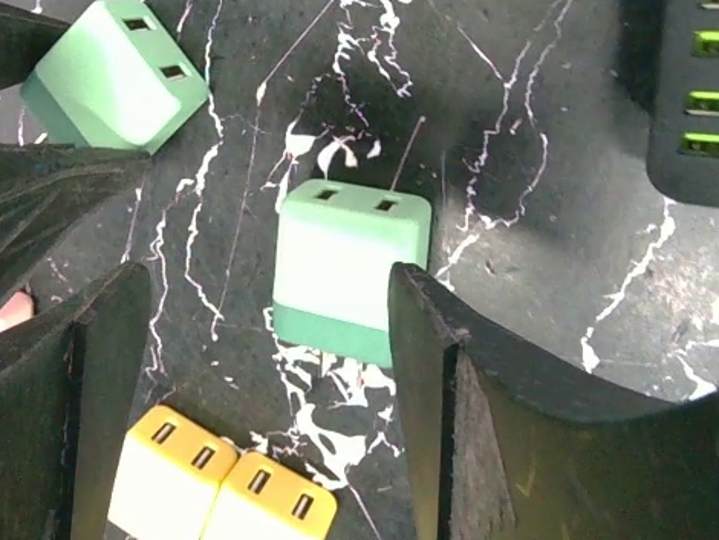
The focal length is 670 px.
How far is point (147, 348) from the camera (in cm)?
26.0
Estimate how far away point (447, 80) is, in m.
0.18
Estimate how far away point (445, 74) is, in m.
0.18
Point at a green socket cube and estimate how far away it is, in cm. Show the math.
Pixel: (115, 87)
Edges: (63, 37), (165, 139)
Apparent size = √((165 − 63)² + (139 − 37)²) = 144 px
Physical size ≈ 4.3 cm
Depth = focal length × physical size / apparent size = 670 × 4.3 / 144 = 20.0 cm
